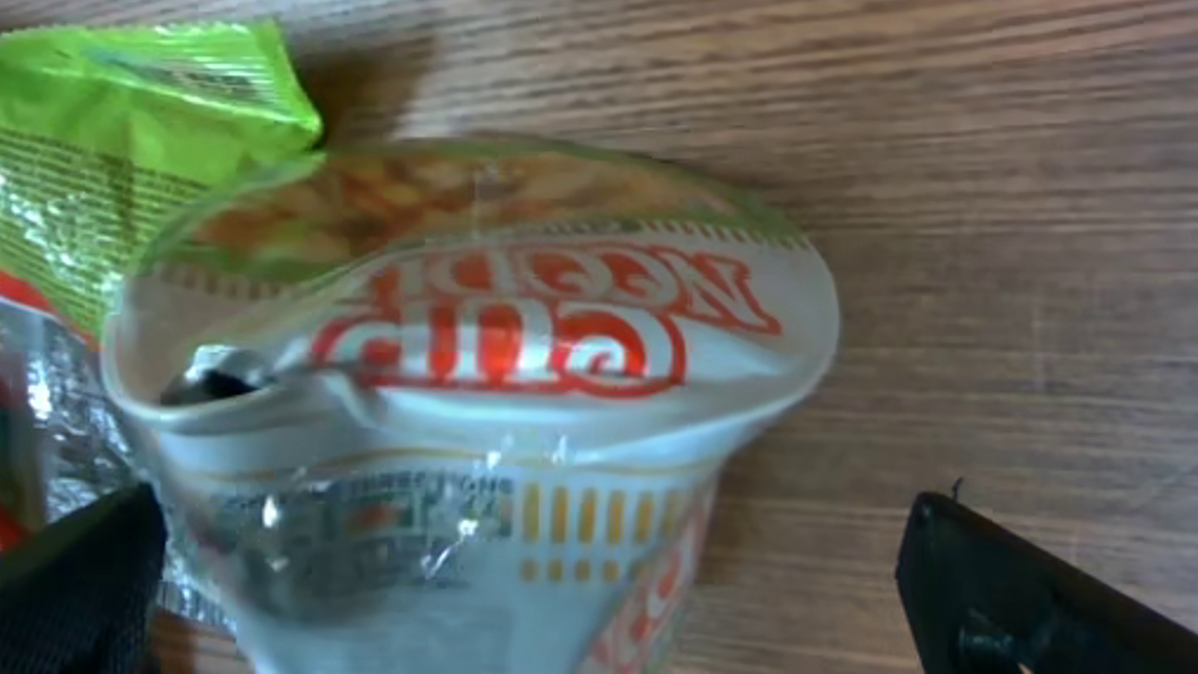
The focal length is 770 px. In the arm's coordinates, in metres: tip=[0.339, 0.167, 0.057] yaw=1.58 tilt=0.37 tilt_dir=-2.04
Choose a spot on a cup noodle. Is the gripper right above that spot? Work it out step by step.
Cup noodle: pixel (440, 500)
Where the gripper would land: (530, 527)
Gap right in the picture ≈ -0.005 m
Gap up in the picture ≈ 0.013 m
Picture right, in the arm's axes = (cos(yaw), sin(yaw)) = (cos(1.58), sin(1.58)) = (-0.009, 1.000)
Picture up, in the arm's axes = (-sin(yaw), cos(yaw)) = (-1.000, -0.009)
Move = gap right × picture right + gap up × picture up = -0.005 × (-0.009, 1.000) + 0.013 × (-1.000, -0.009) = (-0.013, -0.005) m
New position = tip + move = (0.339, 0.167) + (-0.013, -0.005) = (0.326, 0.162) m
Length of the move = √((-0.013)² + (-0.005)²) = 0.014 m
Lined up (within 0.02 m)? 0.014 < 0.02, so yes
